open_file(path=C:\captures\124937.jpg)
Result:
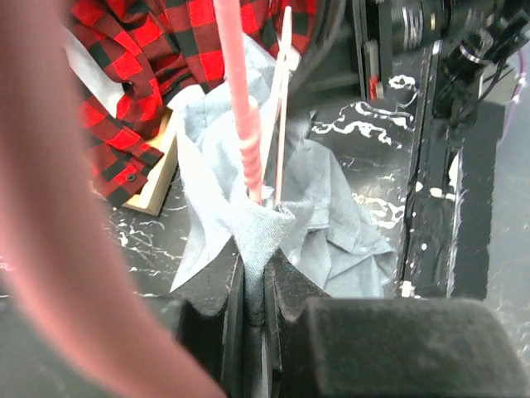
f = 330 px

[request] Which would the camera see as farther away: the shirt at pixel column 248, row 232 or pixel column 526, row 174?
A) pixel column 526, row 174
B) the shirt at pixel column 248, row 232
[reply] A) pixel column 526, row 174
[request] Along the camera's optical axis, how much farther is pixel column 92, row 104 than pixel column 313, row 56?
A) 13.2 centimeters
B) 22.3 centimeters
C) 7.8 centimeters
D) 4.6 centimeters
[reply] B) 22.3 centimeters
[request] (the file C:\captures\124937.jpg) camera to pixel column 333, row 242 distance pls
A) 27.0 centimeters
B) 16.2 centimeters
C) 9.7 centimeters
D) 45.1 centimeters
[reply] D) 45.1 centimeters
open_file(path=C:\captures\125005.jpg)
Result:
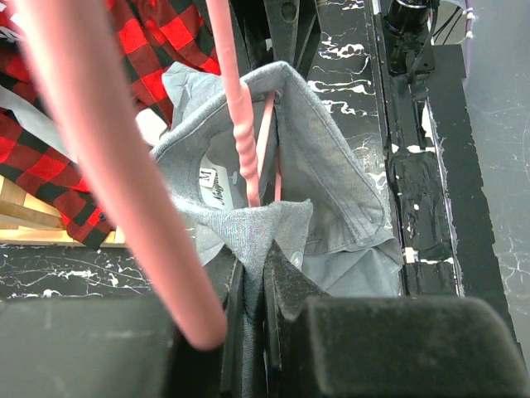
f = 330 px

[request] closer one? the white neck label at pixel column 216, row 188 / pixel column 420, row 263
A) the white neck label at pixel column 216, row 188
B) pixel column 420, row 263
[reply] A) the white neck label at pixel column 216, row 188
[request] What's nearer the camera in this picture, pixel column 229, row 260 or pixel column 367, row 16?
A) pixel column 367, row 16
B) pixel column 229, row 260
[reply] B) pixel column 229, row 260
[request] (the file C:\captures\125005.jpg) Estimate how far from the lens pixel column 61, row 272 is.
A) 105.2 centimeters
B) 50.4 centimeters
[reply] B) 50.4 centimeters
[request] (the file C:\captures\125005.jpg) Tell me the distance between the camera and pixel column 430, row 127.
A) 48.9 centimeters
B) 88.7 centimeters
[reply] A) 48.9 centimeters
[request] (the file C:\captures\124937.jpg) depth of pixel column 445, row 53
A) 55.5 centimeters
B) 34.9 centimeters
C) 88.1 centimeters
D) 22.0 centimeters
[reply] A) 55.5 centimeters
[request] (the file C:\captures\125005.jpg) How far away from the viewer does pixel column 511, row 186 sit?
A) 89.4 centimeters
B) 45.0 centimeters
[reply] B) 45.0 centimeters
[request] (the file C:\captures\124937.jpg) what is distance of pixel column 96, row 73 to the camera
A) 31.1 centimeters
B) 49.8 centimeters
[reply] B) 49.8 centimeters
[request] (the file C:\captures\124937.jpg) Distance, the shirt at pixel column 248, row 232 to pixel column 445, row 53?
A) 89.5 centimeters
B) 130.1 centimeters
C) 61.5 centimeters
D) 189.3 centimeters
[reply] C) 61.5 centimeters
